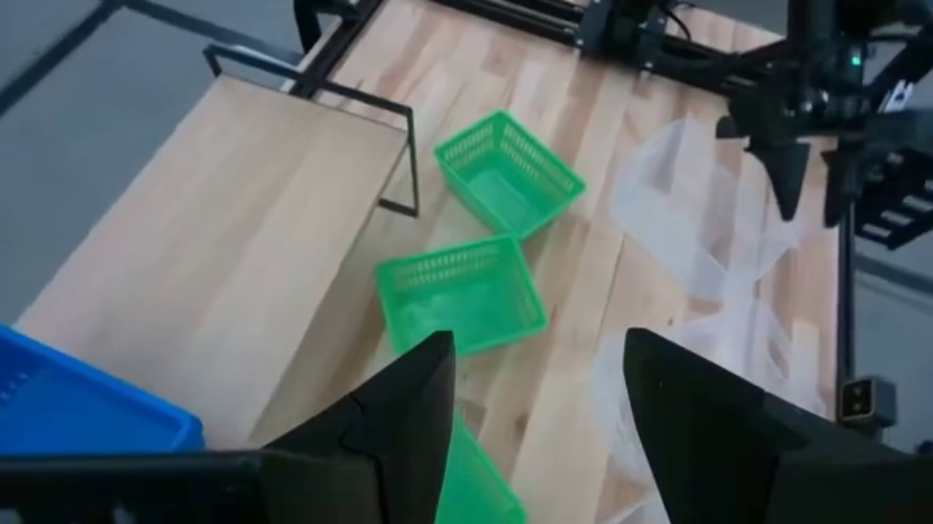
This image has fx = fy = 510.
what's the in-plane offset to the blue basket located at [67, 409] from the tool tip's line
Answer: left 28.8 centimetres, down 14.4 centimetres
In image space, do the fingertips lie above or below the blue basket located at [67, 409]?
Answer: above
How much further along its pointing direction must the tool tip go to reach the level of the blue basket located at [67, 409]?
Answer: 17.7 centimetres
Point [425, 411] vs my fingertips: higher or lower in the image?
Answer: lower
